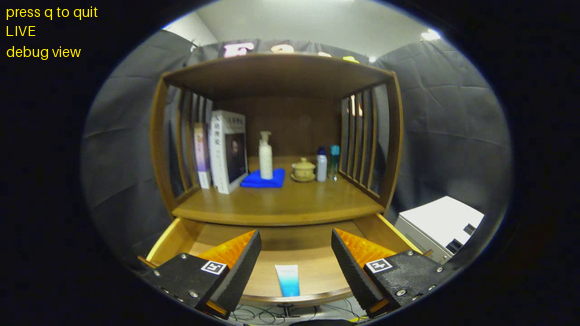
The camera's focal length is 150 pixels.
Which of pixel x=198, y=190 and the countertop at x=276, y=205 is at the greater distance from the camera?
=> pixel x=198, y=190
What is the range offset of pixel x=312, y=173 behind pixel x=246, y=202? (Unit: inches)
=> 6.7
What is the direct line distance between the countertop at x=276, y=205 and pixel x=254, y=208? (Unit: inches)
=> 2.1
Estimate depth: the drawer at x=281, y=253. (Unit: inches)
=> 12.2
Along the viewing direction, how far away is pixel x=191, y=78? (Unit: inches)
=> 8.9
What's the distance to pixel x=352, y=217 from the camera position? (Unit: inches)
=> 11.8
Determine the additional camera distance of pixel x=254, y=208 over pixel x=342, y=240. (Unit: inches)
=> 8.3
